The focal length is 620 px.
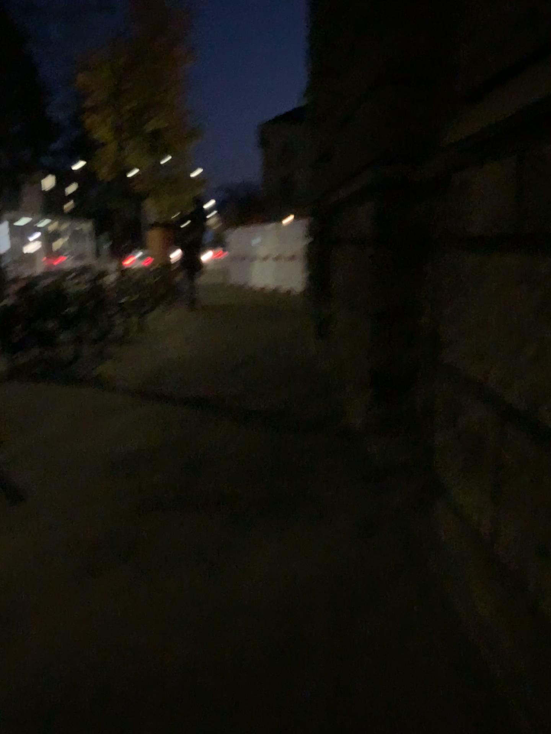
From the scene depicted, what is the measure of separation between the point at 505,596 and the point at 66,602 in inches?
62.7

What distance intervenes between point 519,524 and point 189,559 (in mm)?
1401

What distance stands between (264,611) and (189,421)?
254 centimetres

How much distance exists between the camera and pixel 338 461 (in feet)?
12.3

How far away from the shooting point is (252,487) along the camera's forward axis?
11.2 ft

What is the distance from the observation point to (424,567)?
2523 mm

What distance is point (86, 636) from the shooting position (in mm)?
2143

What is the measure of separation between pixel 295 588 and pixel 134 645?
65 centimetres

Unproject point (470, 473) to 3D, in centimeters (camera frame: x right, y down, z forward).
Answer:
(73, 42, 228)

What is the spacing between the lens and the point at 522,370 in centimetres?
185

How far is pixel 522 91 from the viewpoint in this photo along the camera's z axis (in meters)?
1.85

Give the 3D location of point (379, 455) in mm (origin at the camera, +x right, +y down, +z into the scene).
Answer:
(640, 595, 3771)

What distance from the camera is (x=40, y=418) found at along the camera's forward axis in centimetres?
489

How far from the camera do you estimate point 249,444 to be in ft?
13.6

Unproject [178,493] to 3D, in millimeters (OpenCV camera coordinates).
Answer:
(-526, 733, 3355)

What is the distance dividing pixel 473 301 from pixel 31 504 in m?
2.45

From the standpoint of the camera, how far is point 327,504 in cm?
317
